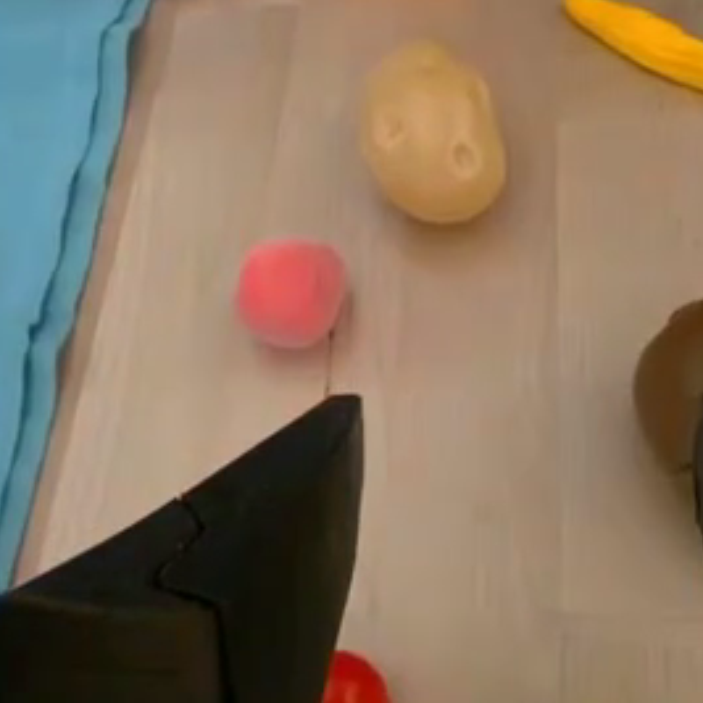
Could you tell me the width of the potato located at (433, 146)? About 4.0 cm.
From the camera, how far is the potato located at (433, 146)? Roughly 24.0 cm.
